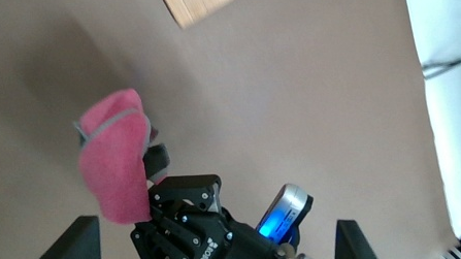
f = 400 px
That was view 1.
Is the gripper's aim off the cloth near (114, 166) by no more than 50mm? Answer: no
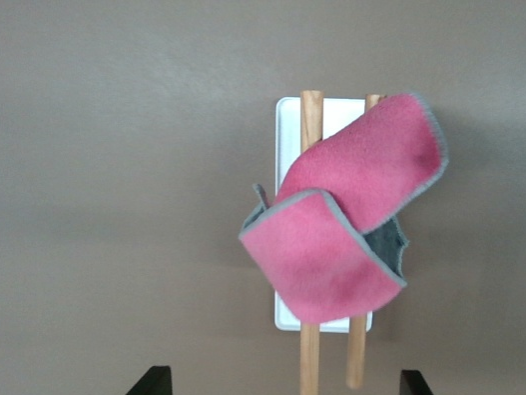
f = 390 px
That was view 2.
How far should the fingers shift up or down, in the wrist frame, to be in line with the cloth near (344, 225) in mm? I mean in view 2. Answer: 67mm up
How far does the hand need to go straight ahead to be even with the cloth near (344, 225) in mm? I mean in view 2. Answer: around 88mm
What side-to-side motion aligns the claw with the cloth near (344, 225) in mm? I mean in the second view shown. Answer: 31mm to the right
